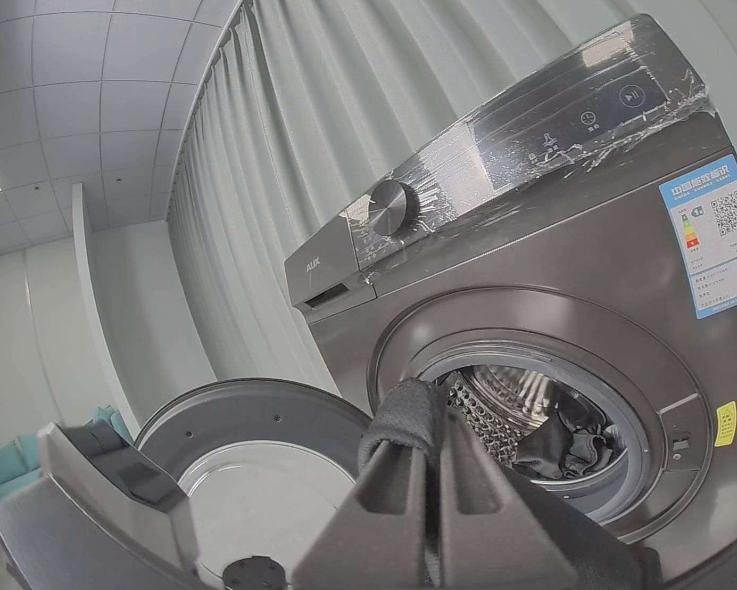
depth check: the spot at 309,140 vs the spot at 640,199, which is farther The spot at 309,140
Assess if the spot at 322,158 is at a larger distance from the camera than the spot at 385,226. Yes
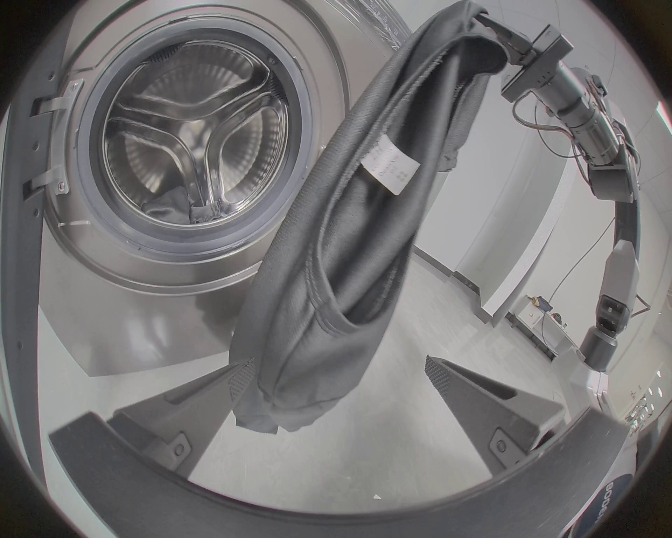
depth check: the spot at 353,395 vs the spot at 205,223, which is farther The spot at 353,395
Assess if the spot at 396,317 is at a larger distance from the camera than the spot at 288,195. Yes
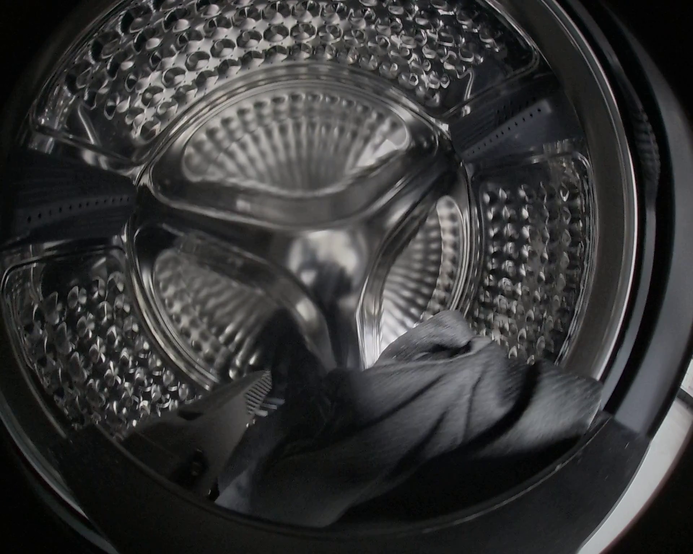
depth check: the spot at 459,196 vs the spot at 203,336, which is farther The spot at 459,196
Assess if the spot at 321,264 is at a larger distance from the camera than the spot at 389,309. No
